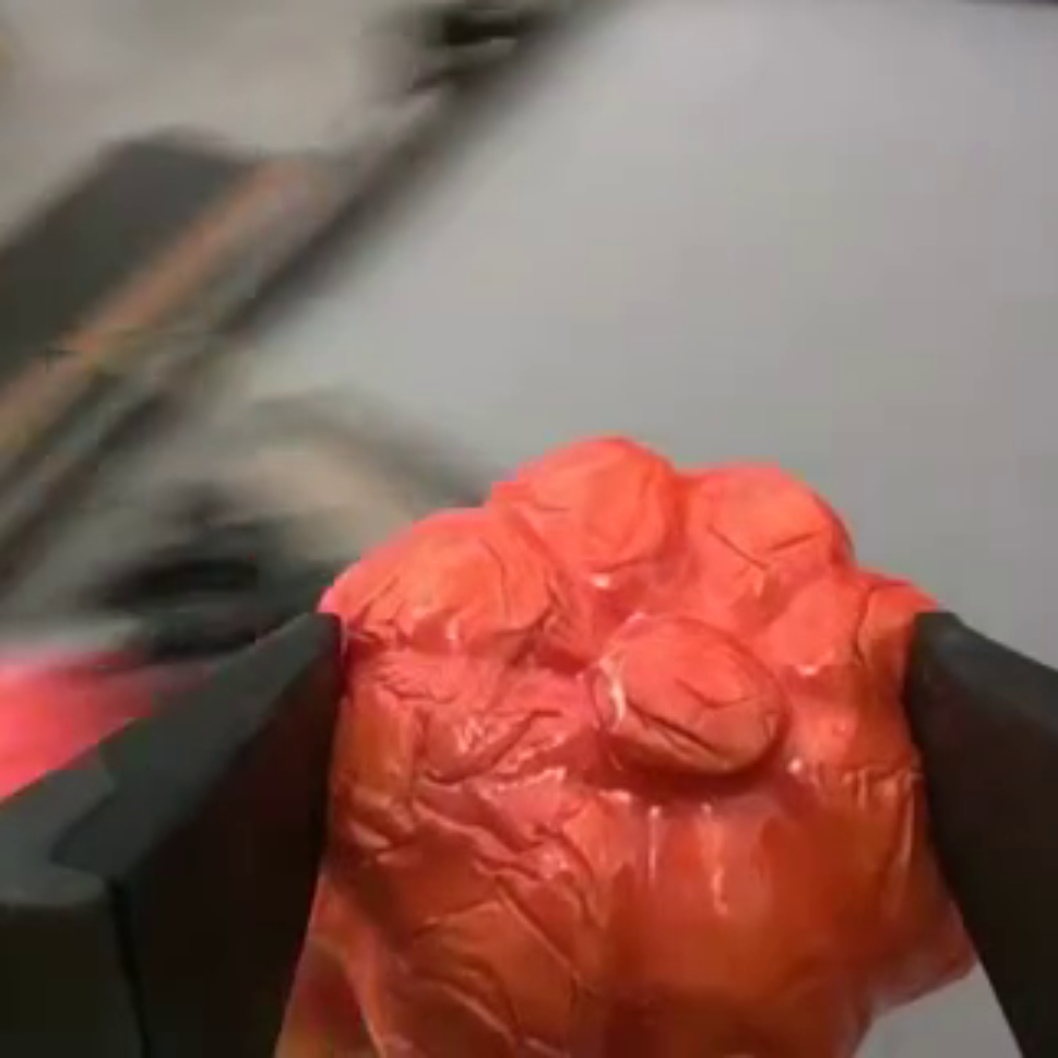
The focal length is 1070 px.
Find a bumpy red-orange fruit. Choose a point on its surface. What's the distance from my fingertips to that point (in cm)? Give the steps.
Where the fingertips would meet: pixel (625, 663), depth ≈ 11.0 cm
Bumpy red-orange fruit: pixel (630, 876), depth ≈ 8.5 cm
Forward = object depth - fingertip depth = 8.5 - 11.0 = -2.5 cm
Right of the fingertips ≈ -0.2 cm
Down from the fingertips ≈ 1.3 cm
Distance = √(forward² + right² + down²) = √((-2.5)² + (-0.2)² + 1.3²) = 2.8 cm
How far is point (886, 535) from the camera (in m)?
0.349
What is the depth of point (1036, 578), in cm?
33.0
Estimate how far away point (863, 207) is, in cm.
45.2
